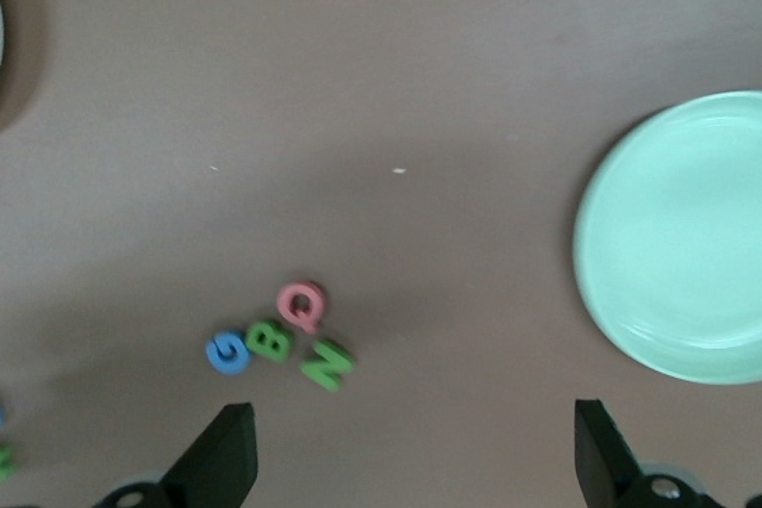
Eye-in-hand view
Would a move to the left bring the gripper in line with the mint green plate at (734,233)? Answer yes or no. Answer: no
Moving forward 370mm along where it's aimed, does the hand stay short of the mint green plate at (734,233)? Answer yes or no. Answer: no
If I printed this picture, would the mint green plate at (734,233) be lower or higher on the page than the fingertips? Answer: higher
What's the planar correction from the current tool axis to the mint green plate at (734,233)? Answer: right by 209mm, then up by 22mm
